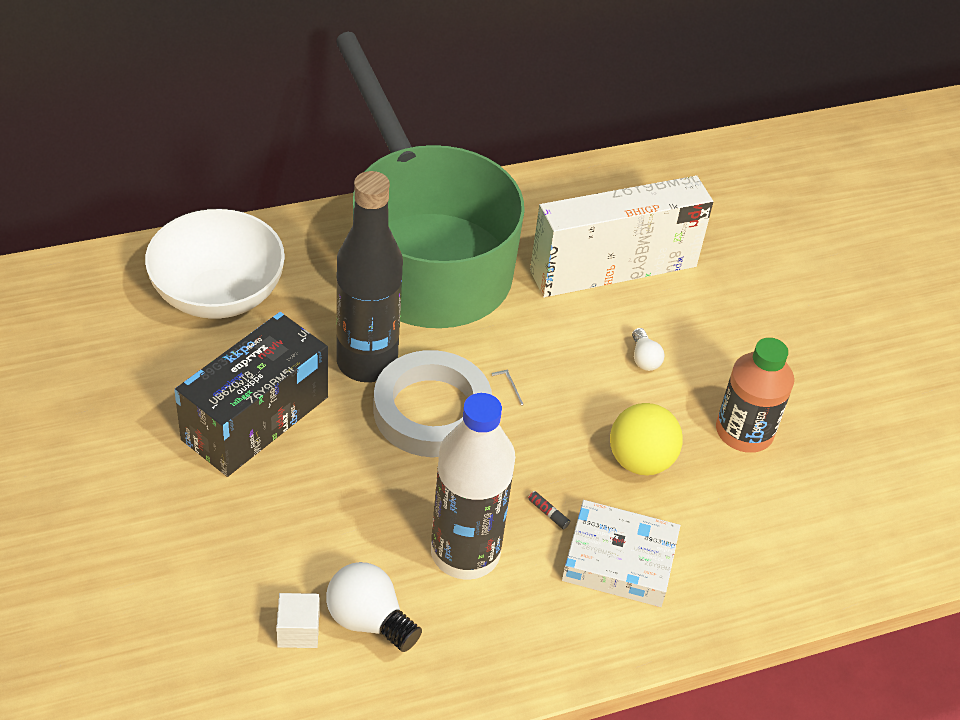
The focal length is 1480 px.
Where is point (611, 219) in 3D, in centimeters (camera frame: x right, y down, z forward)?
(13.0, -13.9, 146.5)

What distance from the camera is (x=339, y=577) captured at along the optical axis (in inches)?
48.12

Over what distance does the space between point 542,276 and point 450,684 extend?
0.463m

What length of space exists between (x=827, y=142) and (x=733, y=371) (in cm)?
47.3

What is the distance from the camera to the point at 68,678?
3.934ft

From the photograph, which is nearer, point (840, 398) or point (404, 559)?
point (404, 559)

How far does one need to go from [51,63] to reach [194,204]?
0.273 m

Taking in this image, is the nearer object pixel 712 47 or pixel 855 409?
pixel 855 409

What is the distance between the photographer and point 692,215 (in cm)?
150.0

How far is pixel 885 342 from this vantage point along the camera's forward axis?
4.968 ft

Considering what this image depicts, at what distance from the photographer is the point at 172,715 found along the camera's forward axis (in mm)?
1185

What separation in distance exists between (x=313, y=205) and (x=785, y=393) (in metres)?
0.549

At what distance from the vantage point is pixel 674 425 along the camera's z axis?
1.345 meters

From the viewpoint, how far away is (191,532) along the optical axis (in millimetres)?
1300

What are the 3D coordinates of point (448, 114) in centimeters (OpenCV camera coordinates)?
(-3.9, -30.2, 182.1)

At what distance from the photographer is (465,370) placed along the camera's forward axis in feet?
4.643

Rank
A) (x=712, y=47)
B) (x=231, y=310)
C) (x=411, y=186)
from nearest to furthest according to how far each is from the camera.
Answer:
(x=231, y=310) < (x=411, y=186) < (x=712, y=47)
